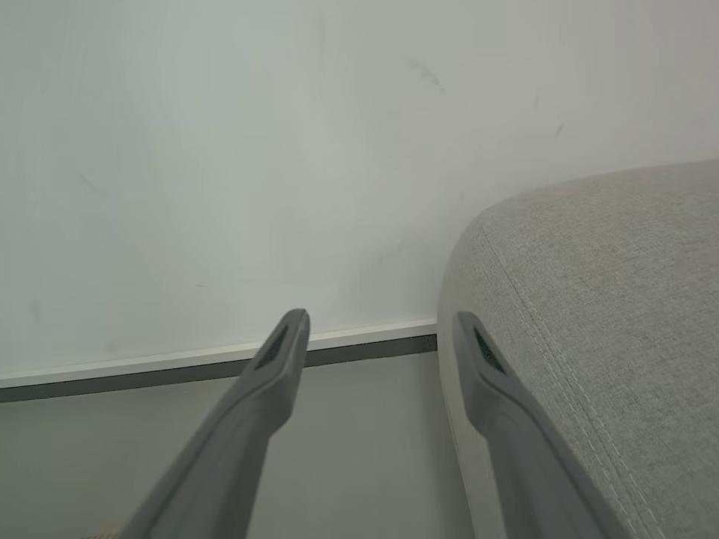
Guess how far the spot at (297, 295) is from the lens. It's roughly 0.571 m from the lens.
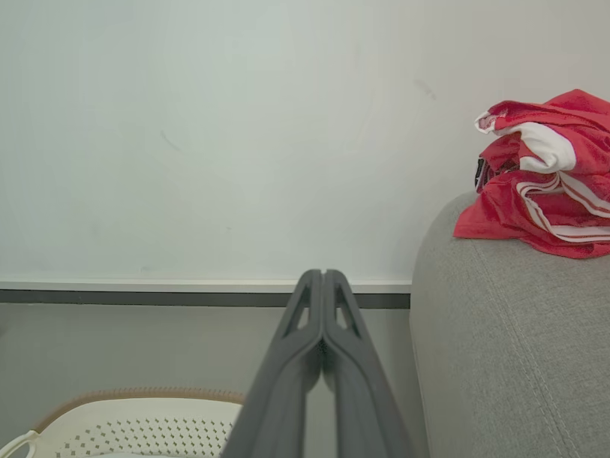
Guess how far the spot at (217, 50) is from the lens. It's roughly 0.563 m from the lens.
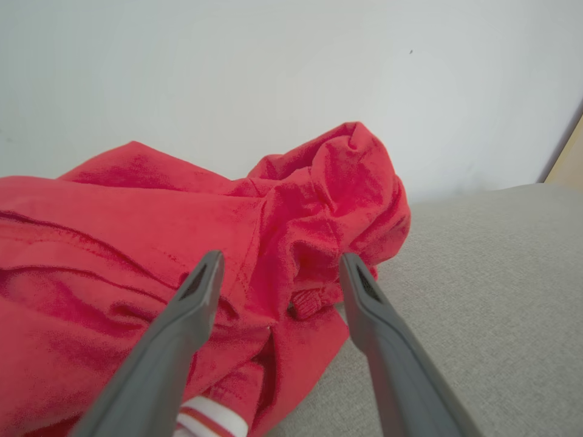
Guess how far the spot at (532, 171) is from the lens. It's roughly 0.887 m from the lens.
